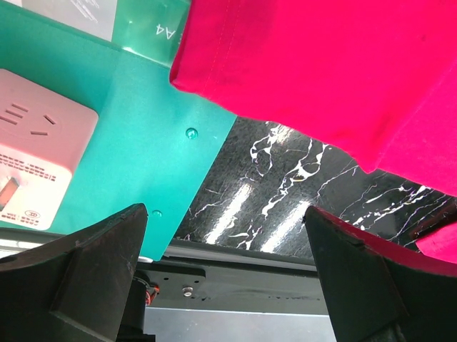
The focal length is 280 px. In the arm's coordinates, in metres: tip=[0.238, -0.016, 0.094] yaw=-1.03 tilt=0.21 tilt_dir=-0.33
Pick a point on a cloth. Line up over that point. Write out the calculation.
Cloth: pixel (358, 74)
Going straight down, the gripper lands at: (212, 141)
Error right in the picture ≈ 0.108 m
Error up in the picture ≈ 0.036 m
Picture right, in the arm's axes = (cos(yaw), sin(yaw)) = (cos(-1.03), sin(-1.03)) = (0.515, -0.857)
Picture up, in the arm's axes = (-sin(yaw), cos(yaw)) = (0.857, 0.515)
Move = error right × picture right + error up × picture up = 0.108 × (0.515, -0.857) + 0.036 × (0.857, 0.515) = (0.086, -0.074) m
New position = tip + move = (0.238, -0.016) + (0.086, -0.074) = (0.324, -0.090) m
Distance to move = √(0.086² + (-0.074)²) = 0.113 m
Already lined up (within 0.02 m)? 0.113 ≥ 0.02, so no
